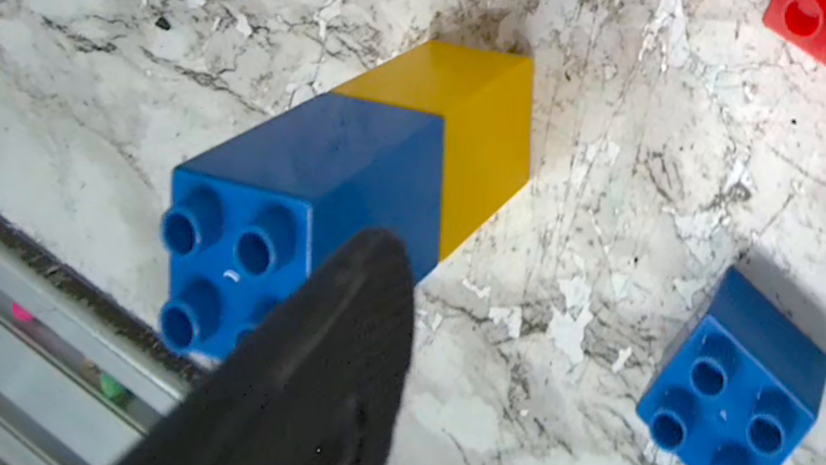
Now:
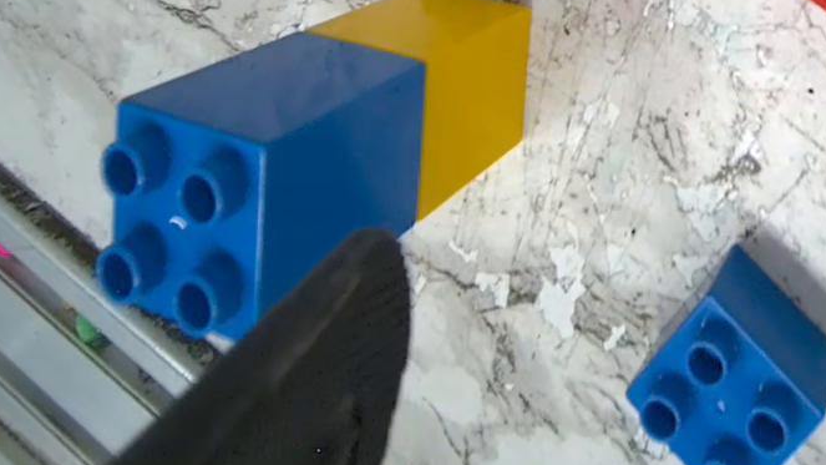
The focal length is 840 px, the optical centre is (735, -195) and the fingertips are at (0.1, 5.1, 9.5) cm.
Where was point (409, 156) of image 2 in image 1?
[431, 203]
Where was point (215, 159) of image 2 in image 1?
[265, 217]
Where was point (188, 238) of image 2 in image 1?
[242, 289]
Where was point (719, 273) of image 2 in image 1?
[716, 293]
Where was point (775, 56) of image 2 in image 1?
[760, 92]
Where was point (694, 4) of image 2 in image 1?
[685, 47]
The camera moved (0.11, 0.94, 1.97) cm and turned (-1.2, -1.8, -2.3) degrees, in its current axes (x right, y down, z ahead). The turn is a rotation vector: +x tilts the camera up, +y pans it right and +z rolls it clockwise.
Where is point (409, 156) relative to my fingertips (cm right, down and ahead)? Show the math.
Same point in image 1: (431, 203)
Lens distortion: small
With the camera's turn undone = (431, 203) rotated by (1.2, 1.8, 2.3) degrees = (448, 166)
Disparity in x = 448 - 409 = 39 px
Pixels from centre = 448 - 735 = -287 px
Depth = (focal length · move right - pixels from centre · move ahead) / disparity = (840 · 0.11 - (-287) · 1.97) / 39 = (92.4 - (-565.39)) / 39 = 657.79 / 39 = 16.9 cm
Right of the camera ≈ -6.5 cm
Down from the camera ≈ 6.6 cm
Offset = (right, down, depth) - fingertips = (-6.5, 6.6, 16.9) - (0.1, 5.1, 9.5) = (-6.6, 1.5, 7.4) cm
Between the fingers? no
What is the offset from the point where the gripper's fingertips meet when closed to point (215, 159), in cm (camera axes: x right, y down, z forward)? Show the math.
Same point in image 1: (265, 217)
Lens distortion: small
With the camera's turn undone = (265, 217) rotated by (1.2, 1.8, 2.3) degrees = (288, 171)
Disparity in x = 288 - 215 = 73 px
Pixels from centre = 288 - 735 = -447 px
Depth = (focal length · move right - pixels from centre · move ahead) / disparity = (840 · 0.11 - (-447) · 1.97) / 73 = (92.4 - (-880.59)) / 73 = 972.99 / 73 = 13.3 cm
Right of the camera ≈ -8.3 cm
Down from the camera ≈ 5.2 cm
Offset = (right, down, depth) - fingertips = (-8.3, 5.2, 13.3) - (0.1, 5.1, 9.5) = (-8.4, 0.1, 3.8) cm
Between the fingers? no
